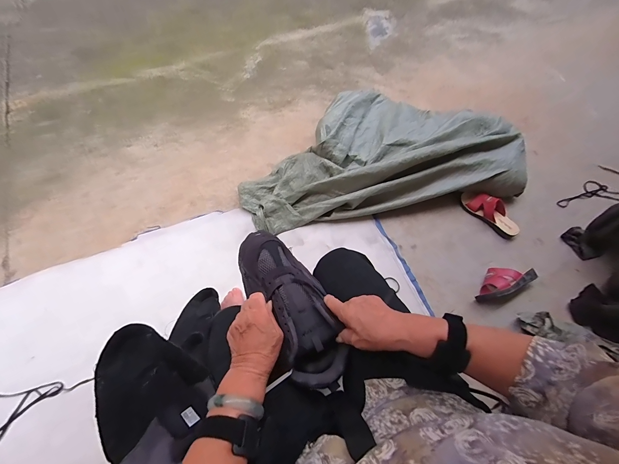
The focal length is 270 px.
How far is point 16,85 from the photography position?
4.609 feet

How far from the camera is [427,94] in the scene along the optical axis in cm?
156.1

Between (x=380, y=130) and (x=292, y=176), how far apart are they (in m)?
0.406

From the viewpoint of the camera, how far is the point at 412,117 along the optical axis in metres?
1.108

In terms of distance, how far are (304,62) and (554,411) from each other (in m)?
1.715

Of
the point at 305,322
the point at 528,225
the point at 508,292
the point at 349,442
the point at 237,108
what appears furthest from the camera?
the point at 237,108

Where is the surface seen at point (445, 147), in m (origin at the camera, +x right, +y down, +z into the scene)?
(0.495, -0.306, 0.990)

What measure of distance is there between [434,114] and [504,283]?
29.68 inches

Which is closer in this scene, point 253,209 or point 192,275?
point 192,275

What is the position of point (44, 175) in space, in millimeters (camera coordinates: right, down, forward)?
(-1100, -236, 1131)

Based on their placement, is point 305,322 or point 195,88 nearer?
point 305,322

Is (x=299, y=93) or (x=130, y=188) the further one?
(x=299, y=93)

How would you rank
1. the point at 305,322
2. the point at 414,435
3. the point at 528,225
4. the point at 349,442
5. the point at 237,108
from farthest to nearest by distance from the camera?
the point at 237,108 > the point at 528,225 > the point at 305,322 > the point at 349,442 > the point at 414,435

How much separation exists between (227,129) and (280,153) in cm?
31.3

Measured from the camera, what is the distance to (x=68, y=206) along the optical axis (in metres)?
1.050

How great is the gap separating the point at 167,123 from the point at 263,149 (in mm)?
471

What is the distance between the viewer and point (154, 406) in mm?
445

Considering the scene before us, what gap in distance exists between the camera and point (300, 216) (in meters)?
1.001

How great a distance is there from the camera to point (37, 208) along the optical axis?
103.9 centimetres

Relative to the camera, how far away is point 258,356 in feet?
1.153

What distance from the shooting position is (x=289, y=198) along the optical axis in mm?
1011

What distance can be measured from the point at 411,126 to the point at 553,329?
82.1cm

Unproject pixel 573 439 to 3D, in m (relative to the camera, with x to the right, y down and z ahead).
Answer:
(0.203, 0.159, 0.209)
